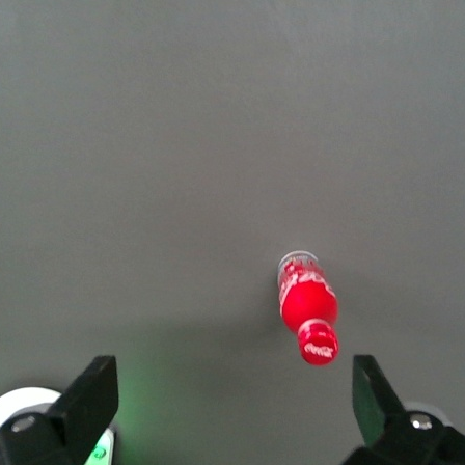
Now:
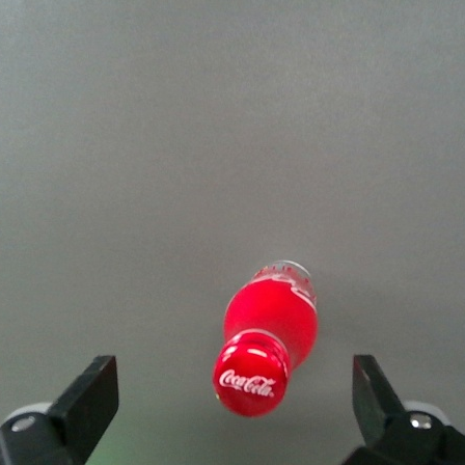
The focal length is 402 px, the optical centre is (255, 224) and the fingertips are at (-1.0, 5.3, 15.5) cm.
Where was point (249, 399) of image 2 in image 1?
[319, 358]
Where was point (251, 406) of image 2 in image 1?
[320, 361]
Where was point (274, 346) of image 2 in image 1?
[329, 330]
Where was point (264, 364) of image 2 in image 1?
[327, 340]
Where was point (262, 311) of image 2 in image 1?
[316, 307]
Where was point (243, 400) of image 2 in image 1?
[316, 358]
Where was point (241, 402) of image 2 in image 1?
[315, 359]
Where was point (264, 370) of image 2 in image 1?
[327, 343]
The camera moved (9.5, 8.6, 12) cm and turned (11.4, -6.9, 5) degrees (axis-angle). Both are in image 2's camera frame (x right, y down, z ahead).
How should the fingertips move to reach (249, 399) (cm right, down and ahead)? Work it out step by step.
Same point in image 1: (319, 358)
Lens distortion: small
With the camera's turn undone = (319, 358) rotated by (-11.4, 6.9, -5) degrees = (395, 451)
Shift in x = 395 - 249 = 146 px
Pixels from centre = 395 - 255 = 140 px
Depth = (focal length * move right - pixels from centre * move ahead) / shift = (402 * 9.5 - 140 * 12) / 146 = (3819 - 1680) / 146 = 2139 / 146 = 14.7 cm
Right of the camera = (x - centre x) * depth / focal length = (249 - 255) * 14.7 / 402 = -0.2 cm
Down from the camera = (y - centre y) * depth / focal length = (399 - 224) * 14.7 / 402 = 6.4 cm
From the fingertips = (right, down, depth) - fingertips = (-0.2, 6.4, 14.7) - (-1.0, 5.3, 15.5) = (0.8, 1.1, -0.8) cm
Would the fingertips close on that exact spot? maybe
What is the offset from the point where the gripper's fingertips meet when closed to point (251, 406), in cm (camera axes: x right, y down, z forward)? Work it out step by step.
Same point in image 1: (320, 361)
Lens distortion: small
With the camera's turn undone = (320, 361) rotated by (-11.4, 6.9, -5) degrees = (397, 455)
Shift in x = 397 - 251 = 146 px
Pixels from centre = 397 - 255 = 142 px
Depth = (focal length * move right - pixels from centre * move ahead) / shift = (402 * 9.5 - 142 * 12) / 146 = (3819 - 1704) / 146 = 2115 / 146 = 14.5 cm
Right of the camera = (x - centre x) * depth / focal length = (251 - 255) * 14.5 / 402 = -0.1 cm
Down from the camera = (y - centre y) * depth / focal length = (406 - 224) * 14.5 / 402 = 6.6 cm
From the fingertips = (right, down, depth) - fingertips = (-0.1, 6.6, 14.5) - (-1.0, 5.3, 15.5) = (0.9, 1.3, -1.0) cm
Would the fingertips close on that exact spot? maybe
